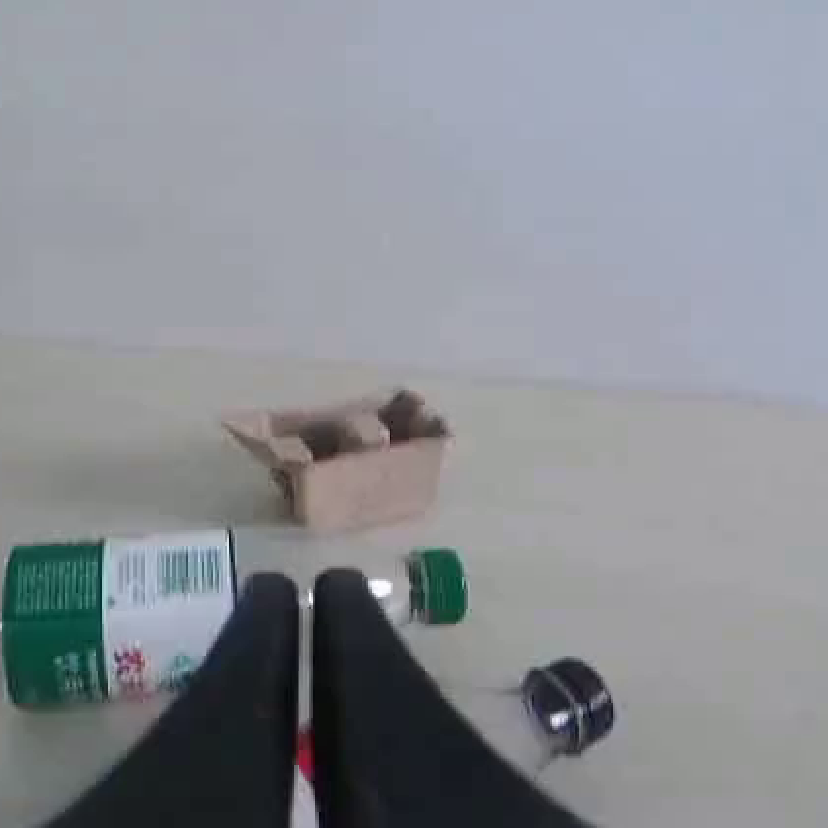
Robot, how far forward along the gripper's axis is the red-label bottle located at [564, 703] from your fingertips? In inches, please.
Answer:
Approximately 7.2 inches.
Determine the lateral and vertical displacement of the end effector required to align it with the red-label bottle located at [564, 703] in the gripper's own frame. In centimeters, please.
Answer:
It's 9.3 centimeters to the right and 15.8 centimeters down in the gripper's frame.
